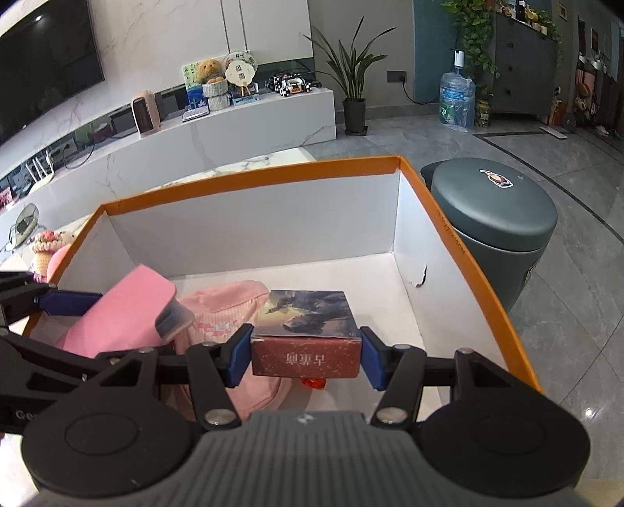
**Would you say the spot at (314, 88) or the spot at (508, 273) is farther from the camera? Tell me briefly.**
The spot at (314, 88).

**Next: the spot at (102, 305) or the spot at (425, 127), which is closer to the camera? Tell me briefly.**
That's the spot at (102, 305).

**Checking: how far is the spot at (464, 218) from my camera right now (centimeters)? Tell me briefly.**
Maybe 37.1 cm.

